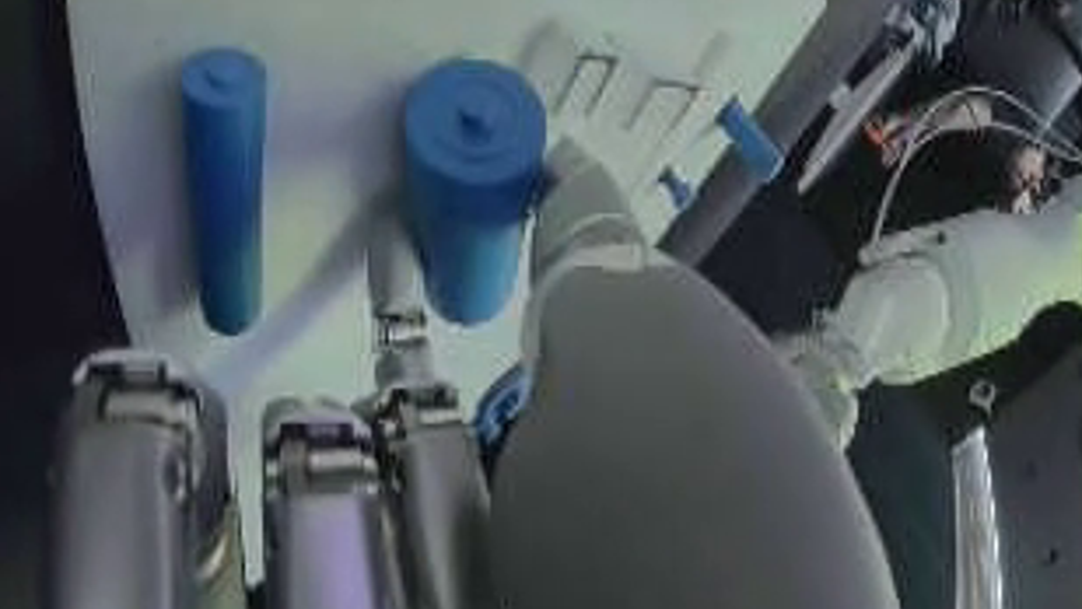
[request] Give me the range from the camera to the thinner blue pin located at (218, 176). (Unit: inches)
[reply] Somewhere near 2.7 inches.
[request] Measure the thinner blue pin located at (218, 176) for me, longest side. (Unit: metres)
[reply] It comes to about 0.049 metres.
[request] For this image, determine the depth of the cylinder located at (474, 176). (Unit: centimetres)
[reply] 10.0 centimetres, roughly.
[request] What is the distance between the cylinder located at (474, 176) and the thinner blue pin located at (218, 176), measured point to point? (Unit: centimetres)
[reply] Just about 5.2 centimetres.
